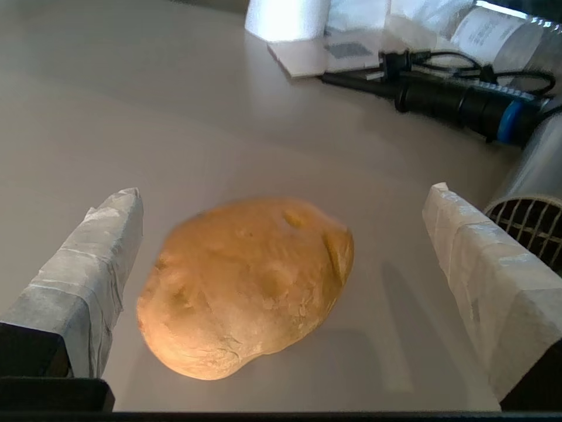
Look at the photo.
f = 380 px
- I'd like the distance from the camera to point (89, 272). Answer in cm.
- 8.1 cm
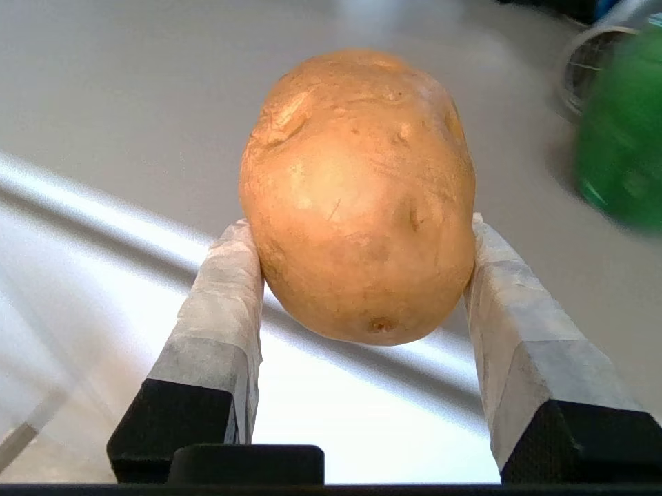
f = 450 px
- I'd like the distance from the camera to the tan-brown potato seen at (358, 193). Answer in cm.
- 9.0 cm
